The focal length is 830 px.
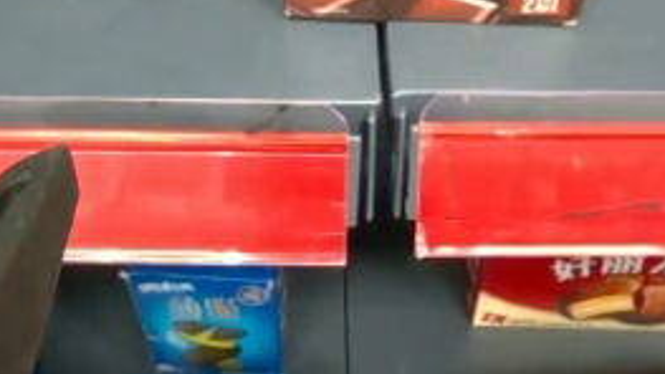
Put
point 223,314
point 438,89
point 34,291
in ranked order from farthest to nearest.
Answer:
point 223,314
point 438,89
point 34,291

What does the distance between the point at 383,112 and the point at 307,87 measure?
2.2 centimetres

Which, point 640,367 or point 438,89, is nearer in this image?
point 438,89

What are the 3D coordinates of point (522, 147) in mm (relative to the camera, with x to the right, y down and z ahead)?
(50, -10, 218)

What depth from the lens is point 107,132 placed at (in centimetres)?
22.4

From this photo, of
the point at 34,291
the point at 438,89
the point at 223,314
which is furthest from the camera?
the point at 223,314

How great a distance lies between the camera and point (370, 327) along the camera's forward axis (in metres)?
0.60

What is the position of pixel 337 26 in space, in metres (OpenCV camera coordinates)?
(0.002, -0.047, 0.243)

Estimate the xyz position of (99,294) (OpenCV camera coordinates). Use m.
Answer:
(-0.174, 0.081, 0.621)

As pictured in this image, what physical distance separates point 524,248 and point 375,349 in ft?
1.24

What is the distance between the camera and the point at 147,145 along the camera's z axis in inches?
8.65

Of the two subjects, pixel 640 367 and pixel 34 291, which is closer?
pixel 34 291

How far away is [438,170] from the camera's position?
0.22 metres

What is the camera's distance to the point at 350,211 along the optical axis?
230 millimetres

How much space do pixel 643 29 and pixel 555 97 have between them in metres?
0.04

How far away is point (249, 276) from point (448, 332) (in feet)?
0.57

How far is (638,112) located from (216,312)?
1.164 ft

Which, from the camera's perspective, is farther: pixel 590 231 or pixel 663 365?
pixel 663 365

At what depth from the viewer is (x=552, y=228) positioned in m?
0.23

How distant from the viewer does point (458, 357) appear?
1.932 ft

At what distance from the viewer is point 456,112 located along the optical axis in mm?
221

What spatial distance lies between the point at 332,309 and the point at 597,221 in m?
0.40

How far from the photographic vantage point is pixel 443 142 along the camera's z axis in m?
0.22
